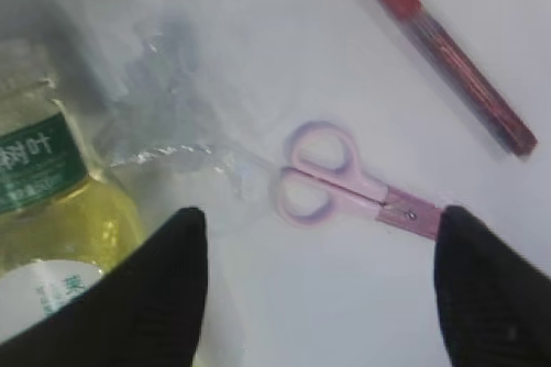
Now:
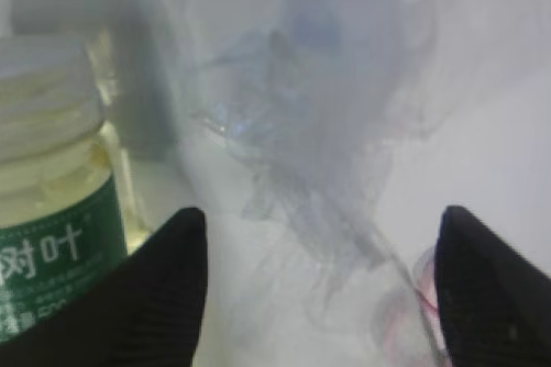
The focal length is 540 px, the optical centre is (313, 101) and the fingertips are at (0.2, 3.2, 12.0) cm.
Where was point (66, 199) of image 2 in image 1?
[35, 119]
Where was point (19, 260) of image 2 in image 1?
[17, 154]
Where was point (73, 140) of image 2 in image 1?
[32, 85]
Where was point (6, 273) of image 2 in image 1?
[11, 162]
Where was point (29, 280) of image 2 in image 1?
[25, 165]
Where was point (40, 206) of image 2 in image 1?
[20, 123]
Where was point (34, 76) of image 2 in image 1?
[3, 53]
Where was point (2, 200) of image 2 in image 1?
out of view
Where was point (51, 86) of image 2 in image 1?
[13, 55]
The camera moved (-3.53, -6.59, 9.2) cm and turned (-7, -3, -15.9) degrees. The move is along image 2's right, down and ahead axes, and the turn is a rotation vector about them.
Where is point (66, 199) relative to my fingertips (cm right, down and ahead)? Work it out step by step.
In image 1: (35, 119)
Lens distortion: small
Corrected for the turn = (35, 119) rotated by (7, 3, 15.9) degrees = (81, -18)
Shift in y = -18 - 199 = -217 px
Pixels from centre = -18 - 101 = -119 px
Depth = (focal length × move down - pixels from centre × move ahead) / shift = (540 × (-6.59) - (-119) × 9.2) / (-217) = (-3558.6 - (-1094.8)) / (-217) = -2463.8 / (-217) = 11.4 cm
Right of the camera = (x - centre x) × depth / focal length = (66 - 313) × 11.4 / 540 = -5.2 cm
Down from the camera = (y - centre y) × depth / focal length = (199 - 101) × 11.4 / 540 = 2.1 cm
From the fingertips = (right, down, depth) - fingertips = (-5.2, 2.1, 11.4) - (0.2, 3.2, 12.0) = (-5.4, -1.1, -0.6) cm
Between the fingers? no
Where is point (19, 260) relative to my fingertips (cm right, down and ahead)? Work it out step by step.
In image 1: (17, 154)
Lens distortion: small
Corrected for the turn = (17, 154) rotated by (7, 3, 15.9) degrees = (57, 11)
Shift in y = 11 - 260 = -249 px
Pixels from centre = 11 - 101 = -90 px
Depth = (focal length × move down - pixels from centre × move ahead) / shift = (540 × (-6.59) - (-90) × 9.2) / (-249) = (-3558.6 - (-828)) / (-249) = -2730.6 / (-249) = 11.0 cm
Right of the camera = (x - centre x) × depth / focal length = (19 - 313) × 11.0 / 540 = -6.0 cm
Down from the camera = (y - centre y) × depth / focal length = (260 - 101) × 11.0 / 540 = 3.2 cm
From the fingertips = (right, down, depth) - fingertips = (-6.0, 3.2, 11.0) - (0.2, 3.2, 12.0) = (-6.2, 0.0, -1.0) cm
Between the fingers? no
